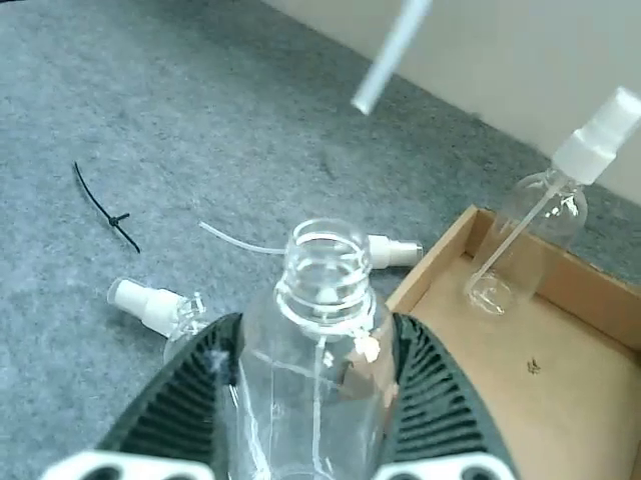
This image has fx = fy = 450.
Is the open bottle located at (323, 268) at less than 5 cm from the camera?
a) No
b) Yes
a
What's the distance to the spot at pixel (147, 155) from the camera position?
a) 36 cm
b) 74 cm
a
How far does the camera sit from the spot at pixel (187, 15)?
a) 21 cm
b) 87 cm
c) 34 cm
d) 54 cm
d
